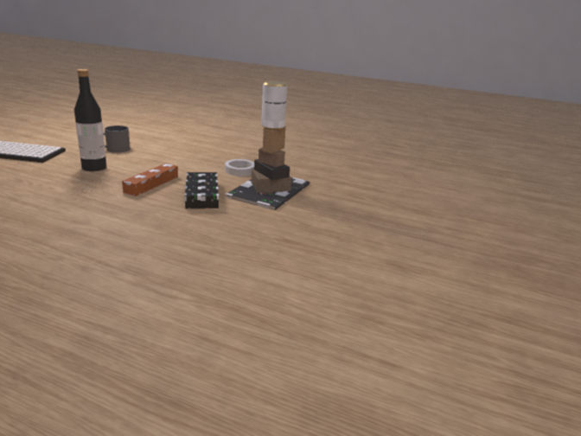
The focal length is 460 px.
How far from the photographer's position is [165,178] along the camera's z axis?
1393 millimetres

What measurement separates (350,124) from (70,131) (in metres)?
1.230

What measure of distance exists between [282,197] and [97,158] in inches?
23.60

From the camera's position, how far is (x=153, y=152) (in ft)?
5.407

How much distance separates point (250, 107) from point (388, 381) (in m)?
1.912

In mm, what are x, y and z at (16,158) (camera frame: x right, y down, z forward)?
(-884, -191, 1484)

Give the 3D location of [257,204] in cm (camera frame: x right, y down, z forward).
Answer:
(-9.3, -3.7, 129.5)

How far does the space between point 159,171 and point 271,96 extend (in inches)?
16.14

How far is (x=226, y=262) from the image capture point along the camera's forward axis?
1.008 metres

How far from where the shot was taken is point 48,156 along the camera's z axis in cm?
150.5

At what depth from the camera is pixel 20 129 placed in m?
1.798

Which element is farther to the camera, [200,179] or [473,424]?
[200,179]

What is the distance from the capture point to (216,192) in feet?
4.133

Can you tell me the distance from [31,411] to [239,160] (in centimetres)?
105.6

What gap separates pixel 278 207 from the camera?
50.72 inches

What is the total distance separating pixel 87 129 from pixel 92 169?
0.414ft

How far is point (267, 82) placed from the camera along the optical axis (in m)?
1.256

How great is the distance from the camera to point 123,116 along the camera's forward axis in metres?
2.081

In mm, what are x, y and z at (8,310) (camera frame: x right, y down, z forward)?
(-498, 164, 810)
